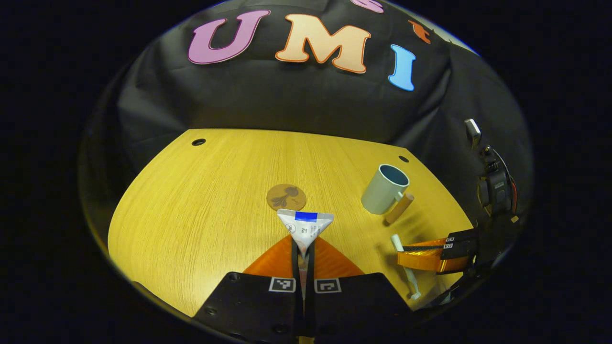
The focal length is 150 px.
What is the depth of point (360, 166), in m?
0.459
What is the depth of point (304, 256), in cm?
10.5
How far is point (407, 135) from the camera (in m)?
0.660
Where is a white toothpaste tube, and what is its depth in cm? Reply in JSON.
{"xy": [306, 223], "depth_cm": 12.6}
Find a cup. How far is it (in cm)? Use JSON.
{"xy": [385, 188], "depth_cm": 25.3}
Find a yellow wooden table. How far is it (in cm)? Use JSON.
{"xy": [191, 206], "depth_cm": 23.0}
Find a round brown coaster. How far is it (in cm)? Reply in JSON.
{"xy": [286, 197], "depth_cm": 30.3}
